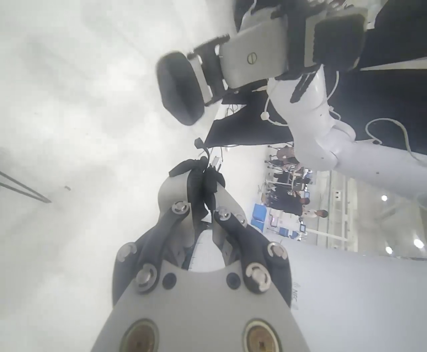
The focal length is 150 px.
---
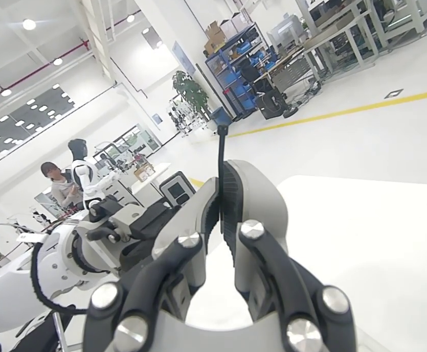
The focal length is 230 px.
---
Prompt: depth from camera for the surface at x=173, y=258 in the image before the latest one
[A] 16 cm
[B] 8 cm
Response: B

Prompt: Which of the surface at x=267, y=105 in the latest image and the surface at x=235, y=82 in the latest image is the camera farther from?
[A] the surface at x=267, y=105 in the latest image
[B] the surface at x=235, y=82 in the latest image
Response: B

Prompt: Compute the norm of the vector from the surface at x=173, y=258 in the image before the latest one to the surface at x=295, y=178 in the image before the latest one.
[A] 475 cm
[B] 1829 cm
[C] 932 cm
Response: A

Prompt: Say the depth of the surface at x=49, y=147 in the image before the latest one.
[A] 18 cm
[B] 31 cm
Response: A

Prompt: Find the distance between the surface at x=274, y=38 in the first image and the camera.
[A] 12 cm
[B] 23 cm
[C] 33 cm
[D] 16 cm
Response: A

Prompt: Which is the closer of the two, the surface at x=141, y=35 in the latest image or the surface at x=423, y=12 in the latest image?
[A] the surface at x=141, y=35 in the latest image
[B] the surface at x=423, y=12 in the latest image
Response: B

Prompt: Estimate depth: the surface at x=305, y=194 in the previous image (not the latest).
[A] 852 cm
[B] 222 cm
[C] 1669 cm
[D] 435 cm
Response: D

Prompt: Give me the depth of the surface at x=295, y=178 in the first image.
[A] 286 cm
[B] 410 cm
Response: B

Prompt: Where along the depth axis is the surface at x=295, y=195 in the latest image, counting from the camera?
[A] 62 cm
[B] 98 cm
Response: A

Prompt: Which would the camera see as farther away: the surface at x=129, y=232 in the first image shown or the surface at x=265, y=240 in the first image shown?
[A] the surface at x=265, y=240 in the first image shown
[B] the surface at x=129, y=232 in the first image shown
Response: B

